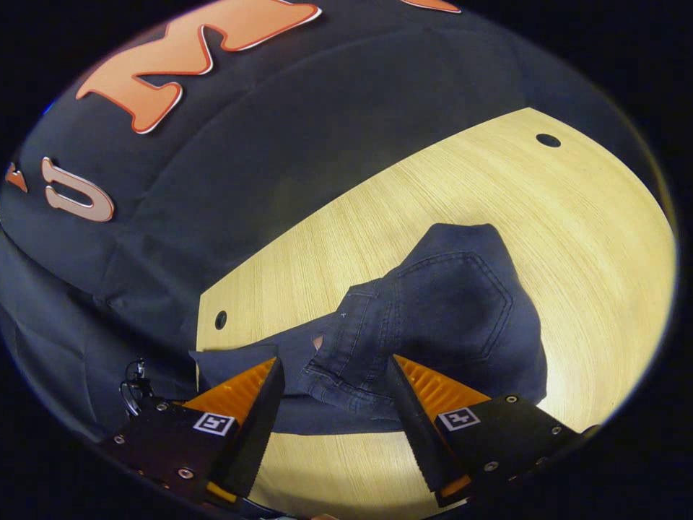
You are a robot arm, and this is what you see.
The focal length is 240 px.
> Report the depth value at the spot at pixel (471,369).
about 5.8 inches
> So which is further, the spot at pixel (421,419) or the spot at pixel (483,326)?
the spot at pixel (483,326)
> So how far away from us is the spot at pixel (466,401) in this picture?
about 3.0 inches
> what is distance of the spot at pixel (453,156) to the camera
about 14.2 inches
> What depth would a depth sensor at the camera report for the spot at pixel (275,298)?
about 16.6 inches
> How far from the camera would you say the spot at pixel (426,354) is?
about 7.2 inches
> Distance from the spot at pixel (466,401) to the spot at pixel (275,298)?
about 15.6 inches
